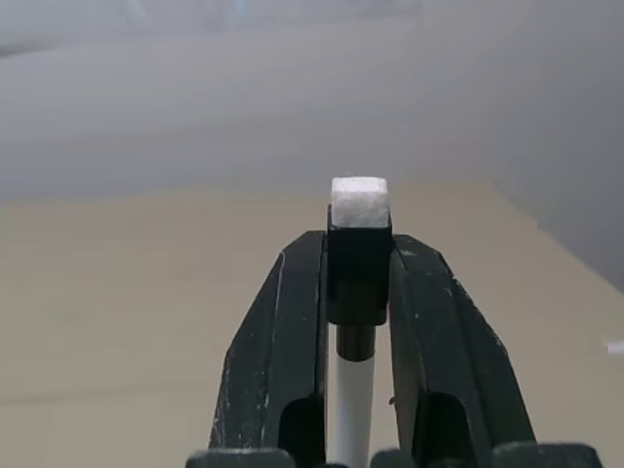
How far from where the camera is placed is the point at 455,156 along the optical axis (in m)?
1.425

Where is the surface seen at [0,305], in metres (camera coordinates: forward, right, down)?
(0.659, -0.358, 0.083)

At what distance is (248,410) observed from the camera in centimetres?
7.9

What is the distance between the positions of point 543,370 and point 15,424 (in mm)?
421

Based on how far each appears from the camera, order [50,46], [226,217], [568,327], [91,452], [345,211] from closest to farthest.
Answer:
[345,211] → [91,452] → [568,327] → [226,217] → [50,46]

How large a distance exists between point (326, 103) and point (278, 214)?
1.735ft

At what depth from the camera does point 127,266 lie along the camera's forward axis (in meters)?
0.756

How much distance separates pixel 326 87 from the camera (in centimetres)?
134.9

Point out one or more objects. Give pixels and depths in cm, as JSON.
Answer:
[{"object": "pen", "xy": [357, 295], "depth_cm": 12.1}]

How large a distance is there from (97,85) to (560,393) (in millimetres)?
1208

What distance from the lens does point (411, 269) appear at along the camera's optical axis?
10.7 cm

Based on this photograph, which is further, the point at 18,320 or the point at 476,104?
the point at 476,104

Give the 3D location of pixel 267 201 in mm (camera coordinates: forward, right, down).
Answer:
(1002, -76, -56)

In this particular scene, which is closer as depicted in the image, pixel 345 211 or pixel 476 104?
pixel 345 211

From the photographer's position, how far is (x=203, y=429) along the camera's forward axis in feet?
1.417

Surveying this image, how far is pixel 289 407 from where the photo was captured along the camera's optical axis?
0.079 metres

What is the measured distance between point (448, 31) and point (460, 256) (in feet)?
2.578

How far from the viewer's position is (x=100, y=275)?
2.389 ft
